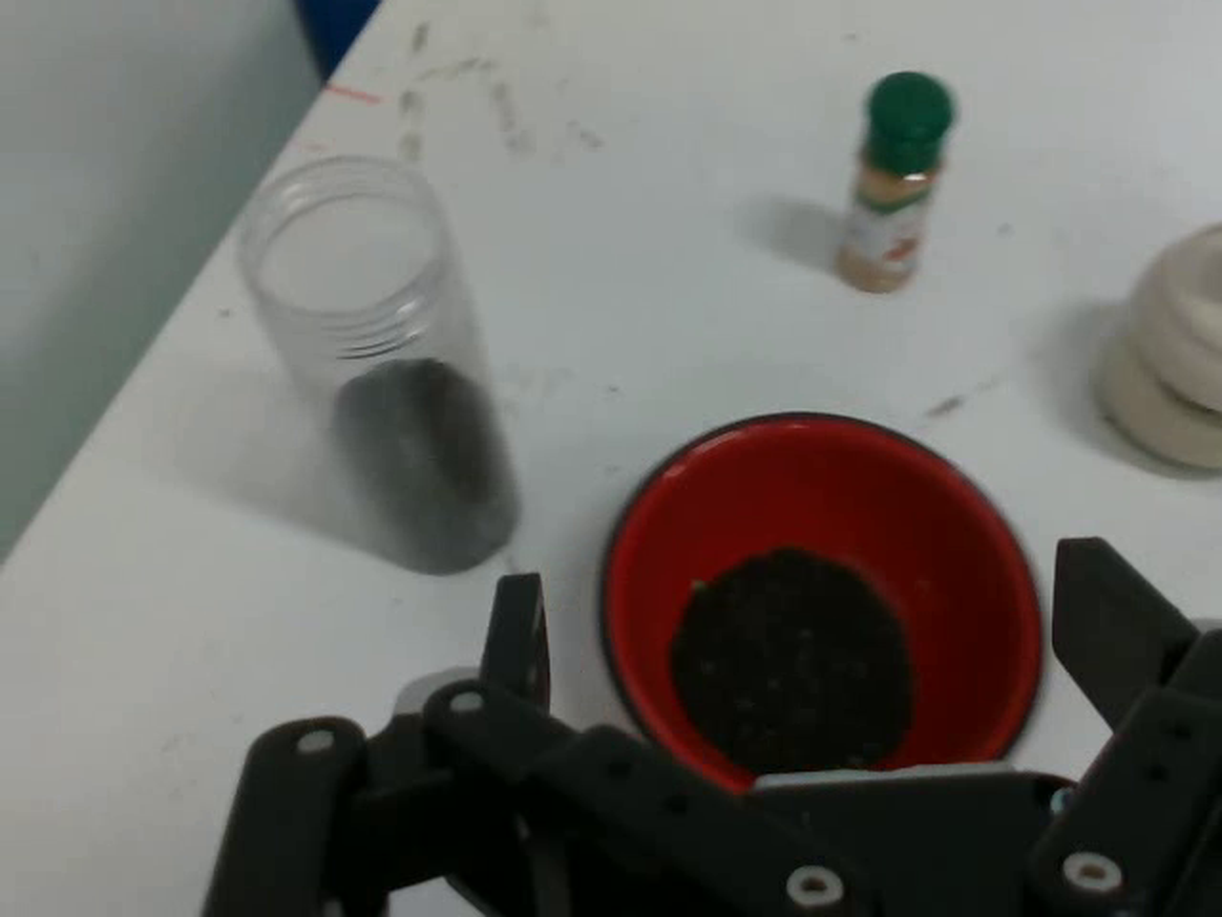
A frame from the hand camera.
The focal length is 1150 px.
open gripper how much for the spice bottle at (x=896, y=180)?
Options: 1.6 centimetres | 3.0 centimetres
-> 3.0 centimetres
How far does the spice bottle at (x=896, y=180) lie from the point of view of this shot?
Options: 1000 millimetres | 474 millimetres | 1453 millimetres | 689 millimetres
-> 474 millimetres
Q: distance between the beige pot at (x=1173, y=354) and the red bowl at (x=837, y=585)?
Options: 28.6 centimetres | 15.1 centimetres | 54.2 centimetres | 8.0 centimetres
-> 15.1 centimetres
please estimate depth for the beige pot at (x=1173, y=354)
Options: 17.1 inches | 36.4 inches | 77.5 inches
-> 17.1 inches
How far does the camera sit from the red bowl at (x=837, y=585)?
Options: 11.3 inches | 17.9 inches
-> 17.9 inches
